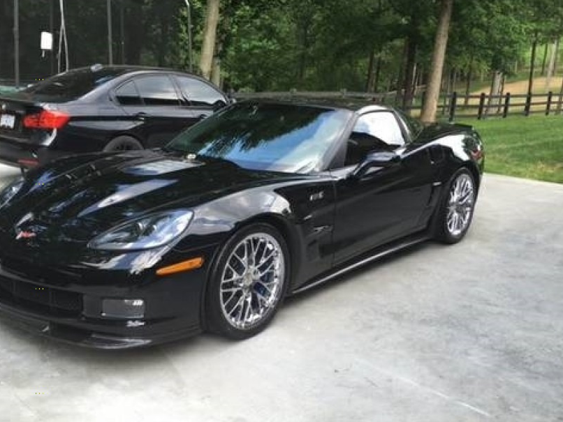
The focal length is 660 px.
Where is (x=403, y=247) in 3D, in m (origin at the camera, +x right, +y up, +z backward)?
(0.97, -0.29, -5.28)

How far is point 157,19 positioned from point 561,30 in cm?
2648

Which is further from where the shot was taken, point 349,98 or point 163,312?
point 349,98

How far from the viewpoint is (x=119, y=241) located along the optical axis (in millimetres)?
3264

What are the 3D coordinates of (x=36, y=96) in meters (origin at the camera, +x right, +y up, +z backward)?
(-2.65, 1.24, -7.00)

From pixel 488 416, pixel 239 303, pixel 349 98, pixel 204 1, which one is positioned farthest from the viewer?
pixel 204 1

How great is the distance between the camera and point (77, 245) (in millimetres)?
3252

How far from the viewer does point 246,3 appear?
20.1m

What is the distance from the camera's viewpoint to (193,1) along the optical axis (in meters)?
19.6

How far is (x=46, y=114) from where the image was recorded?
21.6 ft

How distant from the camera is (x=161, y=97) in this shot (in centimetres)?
759

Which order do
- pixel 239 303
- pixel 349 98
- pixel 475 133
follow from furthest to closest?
pixel 475 133 > pixel 349 98 > pixel 239 303

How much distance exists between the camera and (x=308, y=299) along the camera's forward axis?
446 cm

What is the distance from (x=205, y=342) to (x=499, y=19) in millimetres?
18118

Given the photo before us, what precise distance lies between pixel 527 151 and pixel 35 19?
31.1 ft

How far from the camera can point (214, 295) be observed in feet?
11.4

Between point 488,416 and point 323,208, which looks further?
point 323,208

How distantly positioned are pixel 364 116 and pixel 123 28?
7946mm

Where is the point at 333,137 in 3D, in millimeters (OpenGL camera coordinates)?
(363, 514, -4614)

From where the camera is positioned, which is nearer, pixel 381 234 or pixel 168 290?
pixel 168 290

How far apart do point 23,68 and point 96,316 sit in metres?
8.62

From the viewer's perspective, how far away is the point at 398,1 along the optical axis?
2038 centimetres

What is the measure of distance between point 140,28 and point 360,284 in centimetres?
862
